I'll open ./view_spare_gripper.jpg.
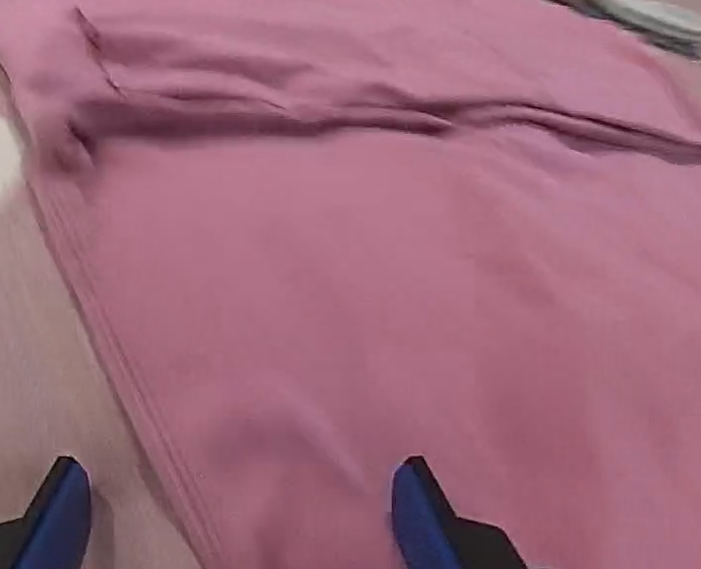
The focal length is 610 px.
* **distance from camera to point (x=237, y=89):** 0.21 metres
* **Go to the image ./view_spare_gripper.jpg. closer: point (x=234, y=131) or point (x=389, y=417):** point (x=389, y=417)
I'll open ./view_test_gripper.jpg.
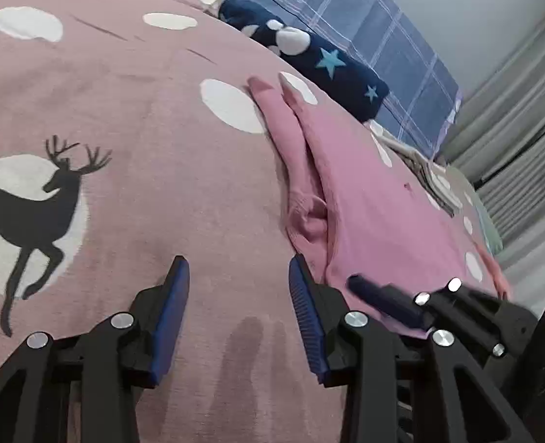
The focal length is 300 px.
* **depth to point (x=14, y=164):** 0.09 metres
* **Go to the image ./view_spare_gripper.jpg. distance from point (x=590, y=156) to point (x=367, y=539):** 0.22 metres
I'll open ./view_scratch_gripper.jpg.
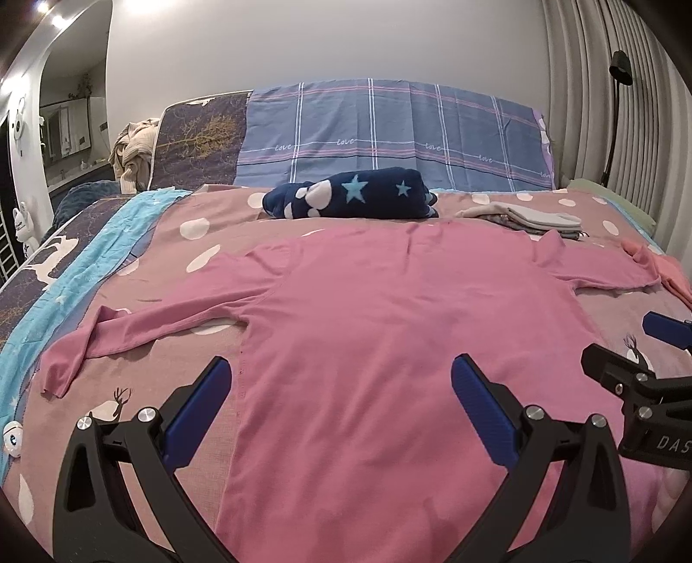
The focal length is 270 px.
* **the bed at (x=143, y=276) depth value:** 0.38 metres
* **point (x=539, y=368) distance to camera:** 0.17 metres
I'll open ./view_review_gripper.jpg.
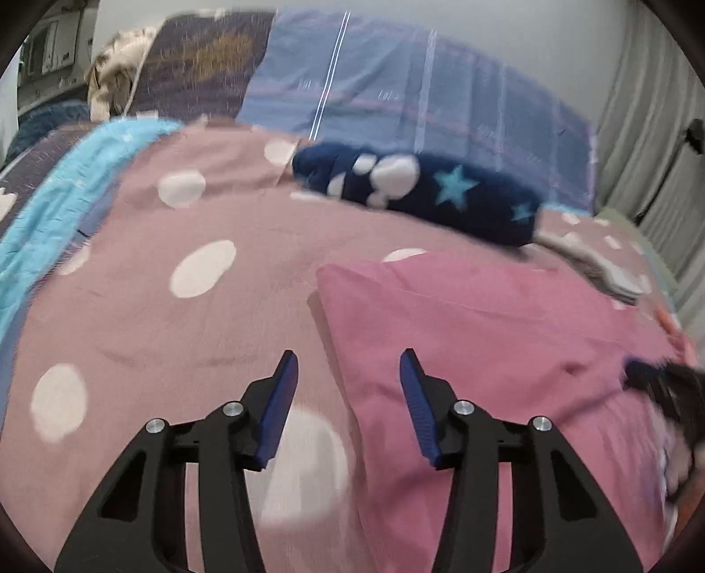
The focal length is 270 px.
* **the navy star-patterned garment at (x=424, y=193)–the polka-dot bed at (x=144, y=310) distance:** 0.33 metres
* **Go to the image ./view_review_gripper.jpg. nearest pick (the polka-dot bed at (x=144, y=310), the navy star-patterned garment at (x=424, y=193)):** the polka-dot bed
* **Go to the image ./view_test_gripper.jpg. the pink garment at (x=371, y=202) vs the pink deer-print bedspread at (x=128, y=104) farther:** the pink garment
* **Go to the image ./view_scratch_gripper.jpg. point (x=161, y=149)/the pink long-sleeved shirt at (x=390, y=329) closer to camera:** the pink long-sleeved shirt at (x=390, y=329)
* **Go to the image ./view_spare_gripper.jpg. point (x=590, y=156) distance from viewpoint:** 0.27 metres
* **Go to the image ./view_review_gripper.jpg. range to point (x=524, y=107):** 0.73 metres
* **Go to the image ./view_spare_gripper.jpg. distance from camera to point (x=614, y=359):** 0.17 metres
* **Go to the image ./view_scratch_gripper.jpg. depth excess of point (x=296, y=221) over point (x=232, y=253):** 0.09 metres
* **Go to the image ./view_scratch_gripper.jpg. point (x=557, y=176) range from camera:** 1.01 metres
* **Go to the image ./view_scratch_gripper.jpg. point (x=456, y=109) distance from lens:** 0.93 metres
